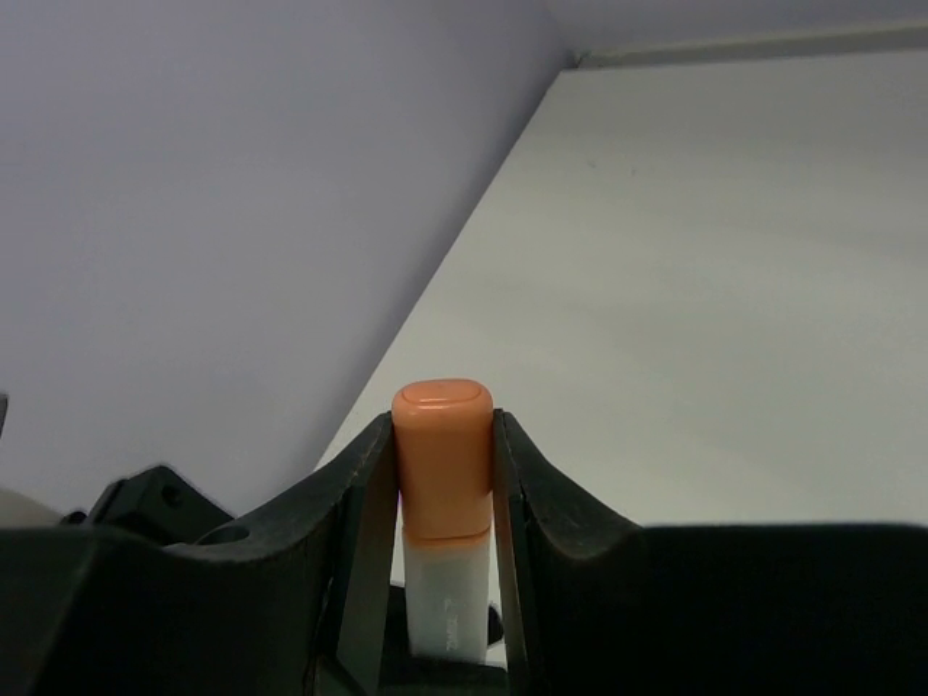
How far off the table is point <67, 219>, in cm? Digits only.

31.5

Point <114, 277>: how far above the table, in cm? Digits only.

26.4

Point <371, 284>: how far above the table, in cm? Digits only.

5.1

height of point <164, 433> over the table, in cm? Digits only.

15.2

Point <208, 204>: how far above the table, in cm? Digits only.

23.6

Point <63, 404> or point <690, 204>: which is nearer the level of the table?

point <690, 204>

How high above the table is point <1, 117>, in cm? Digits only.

38.0

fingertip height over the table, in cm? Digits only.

29.5

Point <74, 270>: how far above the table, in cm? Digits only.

29.1

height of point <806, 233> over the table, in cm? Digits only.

0.0

